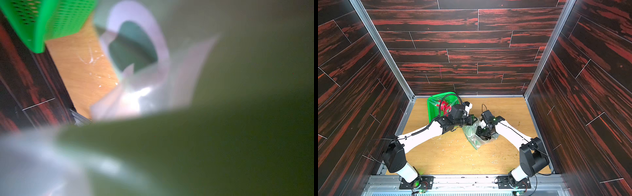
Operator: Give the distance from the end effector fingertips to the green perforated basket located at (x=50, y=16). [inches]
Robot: 8.5 inches
